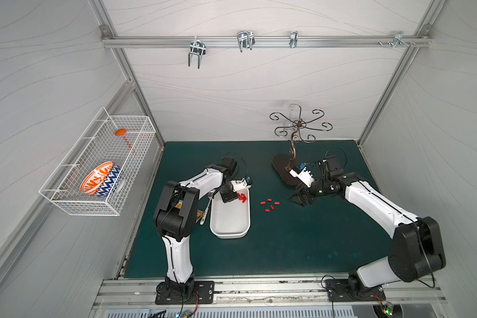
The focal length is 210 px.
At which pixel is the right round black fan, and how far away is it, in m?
(391, 314), 0.728 m
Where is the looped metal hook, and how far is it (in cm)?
(246, 39), 77.9 cm
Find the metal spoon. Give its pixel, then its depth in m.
(201, 221), 0.916 m
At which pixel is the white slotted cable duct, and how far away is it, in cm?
(337, 313), 72.1 cm
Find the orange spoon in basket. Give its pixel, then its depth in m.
(121, 132), 0.809 m
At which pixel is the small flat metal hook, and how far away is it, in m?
(293, 41), 0.794 m
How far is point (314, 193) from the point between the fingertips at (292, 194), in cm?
11.6
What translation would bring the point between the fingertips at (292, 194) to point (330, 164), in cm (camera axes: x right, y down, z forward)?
9.9, -12.1, -15.8
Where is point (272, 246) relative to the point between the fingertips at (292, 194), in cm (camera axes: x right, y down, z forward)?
-8.0, 21.9, 1.8
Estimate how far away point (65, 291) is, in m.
0.626
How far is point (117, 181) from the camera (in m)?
0.596
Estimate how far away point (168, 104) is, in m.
1.068
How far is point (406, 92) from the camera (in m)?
0.925
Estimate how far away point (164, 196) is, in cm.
54.1
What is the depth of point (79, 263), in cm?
67.0
